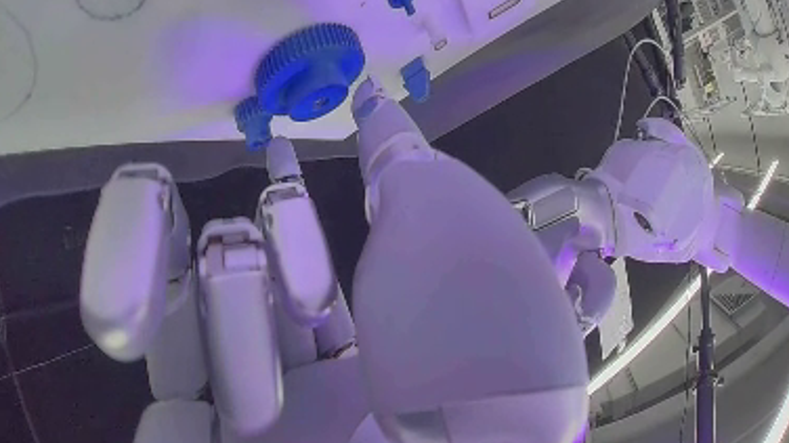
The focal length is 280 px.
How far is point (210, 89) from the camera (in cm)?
12.6
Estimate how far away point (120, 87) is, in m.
0.087
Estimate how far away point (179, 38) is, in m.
0.087
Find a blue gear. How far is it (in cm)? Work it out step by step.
Pixel: (311, 72)
Opposite edges: (258, 99), (361, 48)
Apparent size = √((361 − 258)² + (99 − 48)²) = 115 px
Actual size ≈ 5.4 cm
Depth = focal length × actual size / apparent size = 280 × 5.4 / 115 = 13.1 cm
